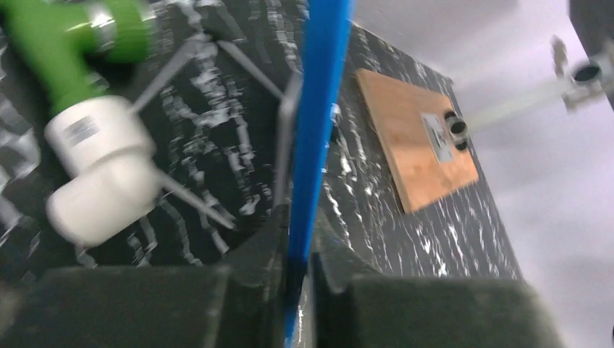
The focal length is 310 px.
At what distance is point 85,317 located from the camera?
31 millimetres

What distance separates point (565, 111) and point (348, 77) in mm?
706

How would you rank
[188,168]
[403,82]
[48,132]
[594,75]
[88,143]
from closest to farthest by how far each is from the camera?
[88,143] < [48,132] < [188,168] < [594,75] < [403,82]

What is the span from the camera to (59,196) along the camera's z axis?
14.1cm

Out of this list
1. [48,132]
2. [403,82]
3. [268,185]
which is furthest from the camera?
[403,82]

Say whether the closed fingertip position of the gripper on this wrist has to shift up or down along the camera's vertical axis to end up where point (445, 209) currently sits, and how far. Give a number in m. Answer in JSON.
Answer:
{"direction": "down", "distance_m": 0.042}

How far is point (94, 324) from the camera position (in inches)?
1.19

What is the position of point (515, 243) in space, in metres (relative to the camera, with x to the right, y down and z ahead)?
(0.603, 0.186, 0.869)

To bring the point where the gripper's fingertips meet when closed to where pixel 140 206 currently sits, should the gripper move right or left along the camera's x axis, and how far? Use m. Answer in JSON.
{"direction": "left", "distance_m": 0.077}

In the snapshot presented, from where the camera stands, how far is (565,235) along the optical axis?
0.812m

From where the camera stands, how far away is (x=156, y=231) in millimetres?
194

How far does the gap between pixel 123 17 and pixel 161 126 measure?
2.73 inches

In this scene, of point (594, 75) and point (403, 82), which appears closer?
point (594, 75)

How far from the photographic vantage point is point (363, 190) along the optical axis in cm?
38.4

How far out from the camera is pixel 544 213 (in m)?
0.838

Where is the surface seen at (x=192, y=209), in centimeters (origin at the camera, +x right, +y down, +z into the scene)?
(-7.5, 2.3, 21.6)

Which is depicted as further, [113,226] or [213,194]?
[213,194]

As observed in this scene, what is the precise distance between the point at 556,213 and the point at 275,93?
0.883 metres

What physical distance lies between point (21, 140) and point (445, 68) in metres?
0.939

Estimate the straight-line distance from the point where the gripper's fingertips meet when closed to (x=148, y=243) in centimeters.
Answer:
10.1

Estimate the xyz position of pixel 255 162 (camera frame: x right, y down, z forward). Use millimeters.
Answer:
(-39, -12, 271)

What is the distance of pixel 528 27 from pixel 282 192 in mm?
822

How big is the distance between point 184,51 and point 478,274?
0.617 m

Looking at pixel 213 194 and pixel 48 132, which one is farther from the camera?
pixel 213 194

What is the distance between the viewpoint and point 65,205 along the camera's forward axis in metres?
0.139

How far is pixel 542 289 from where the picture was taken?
2.787 ft

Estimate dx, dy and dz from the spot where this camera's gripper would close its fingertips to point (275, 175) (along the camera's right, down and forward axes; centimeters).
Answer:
(-2.1, -1.9, 13.5)
